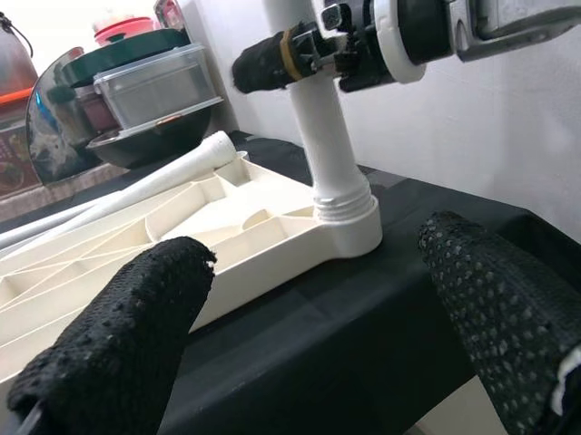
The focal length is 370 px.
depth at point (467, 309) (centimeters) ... 8
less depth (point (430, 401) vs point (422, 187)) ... point (430, 401)
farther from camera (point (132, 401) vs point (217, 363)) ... point (217, 363)
